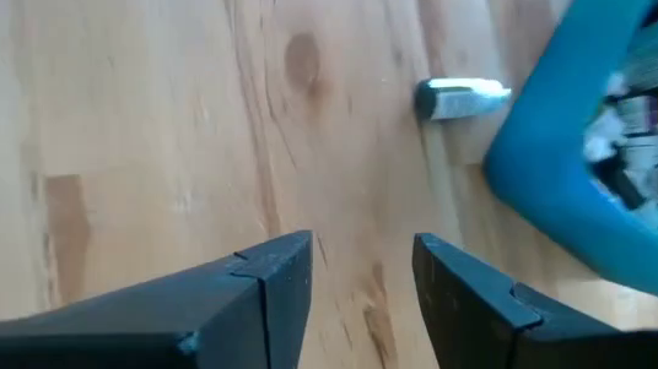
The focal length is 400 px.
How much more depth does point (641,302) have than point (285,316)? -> Around 15.6 cm, I think.
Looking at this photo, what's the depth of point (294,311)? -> Close to 8.0 cm.
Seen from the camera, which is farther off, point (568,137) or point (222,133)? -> Point (222,133), by depth.
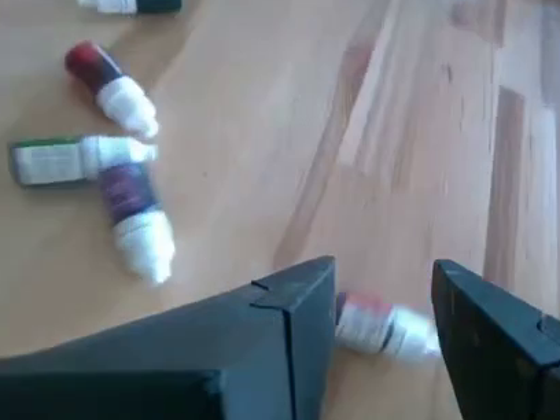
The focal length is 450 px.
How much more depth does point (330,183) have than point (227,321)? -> Around 15.3 cm, I think.
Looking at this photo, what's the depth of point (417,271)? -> Close to 20.4 cm.
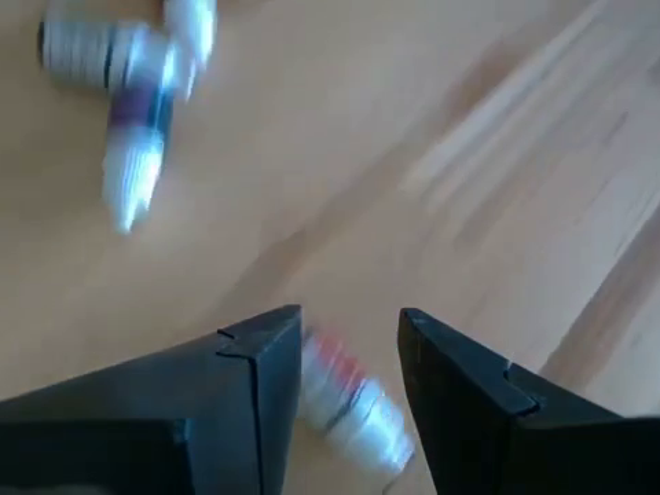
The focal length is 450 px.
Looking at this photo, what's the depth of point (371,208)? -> Close to 17.0 cm.
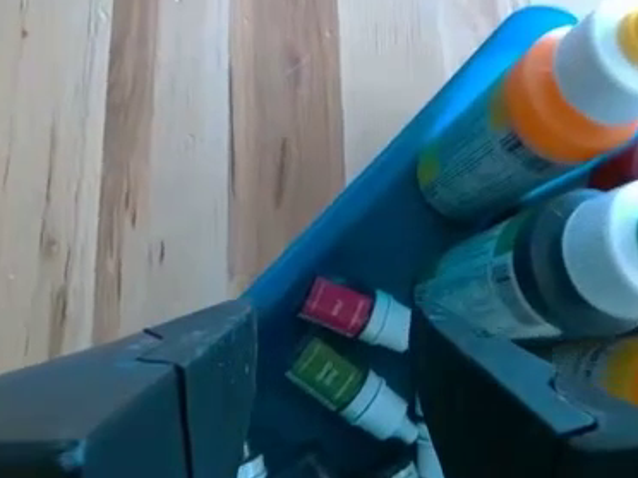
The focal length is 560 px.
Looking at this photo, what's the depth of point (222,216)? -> Close to 19.7 cm.
